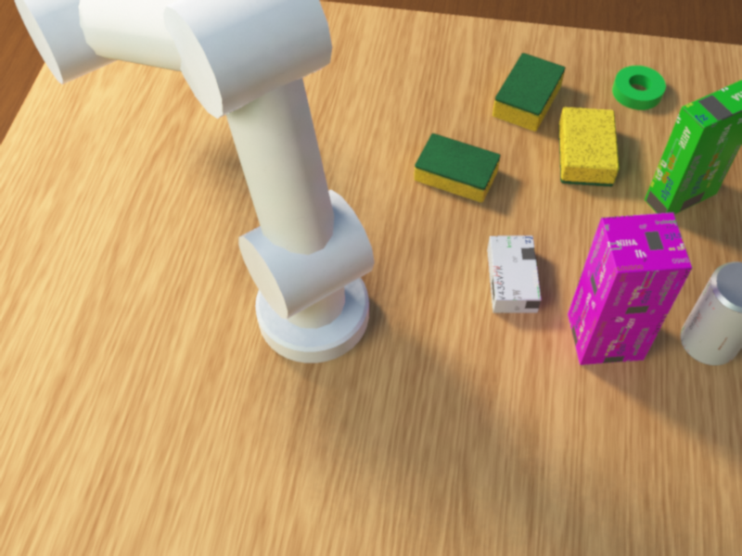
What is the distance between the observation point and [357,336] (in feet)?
3.326

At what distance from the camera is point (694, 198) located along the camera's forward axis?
44.12 inches

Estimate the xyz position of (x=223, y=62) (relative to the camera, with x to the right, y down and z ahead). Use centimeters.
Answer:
(-11.9, -17.3, 70.5)

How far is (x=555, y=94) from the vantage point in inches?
48.46

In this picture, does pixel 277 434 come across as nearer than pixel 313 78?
Yes

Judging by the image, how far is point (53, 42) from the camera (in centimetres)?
81.7

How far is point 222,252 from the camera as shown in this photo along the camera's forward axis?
1103 mm

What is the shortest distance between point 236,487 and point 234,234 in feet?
1.100

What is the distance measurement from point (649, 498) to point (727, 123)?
431 millimetres

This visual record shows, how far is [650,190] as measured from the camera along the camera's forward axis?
44.12 inches

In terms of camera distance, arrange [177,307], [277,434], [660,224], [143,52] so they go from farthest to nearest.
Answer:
[177,307] → [277,434] → [660,224] → [143,52]

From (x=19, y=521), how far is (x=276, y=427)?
282 mm

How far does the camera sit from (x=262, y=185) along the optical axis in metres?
0.832

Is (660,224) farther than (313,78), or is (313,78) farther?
(313,78)

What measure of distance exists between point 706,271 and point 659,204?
0.103 metres

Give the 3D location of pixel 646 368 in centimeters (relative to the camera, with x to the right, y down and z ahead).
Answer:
(31.7, 10.4, 100.8)

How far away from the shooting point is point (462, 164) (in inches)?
44.77

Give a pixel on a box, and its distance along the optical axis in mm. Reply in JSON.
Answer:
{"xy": [698, 151], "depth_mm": 1021}
